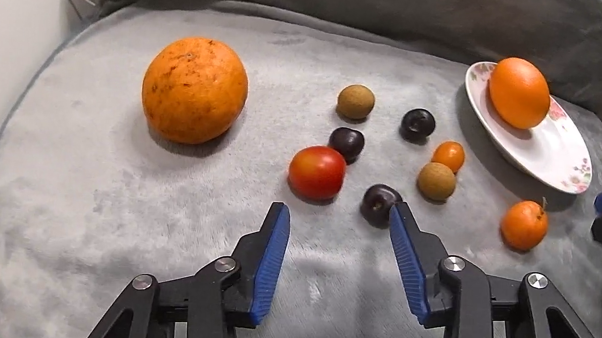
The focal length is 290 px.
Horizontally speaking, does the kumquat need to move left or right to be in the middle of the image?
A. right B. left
B
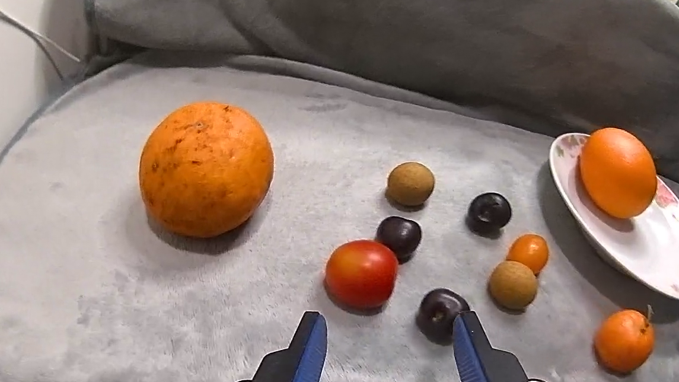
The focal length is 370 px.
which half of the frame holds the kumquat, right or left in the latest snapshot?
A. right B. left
A
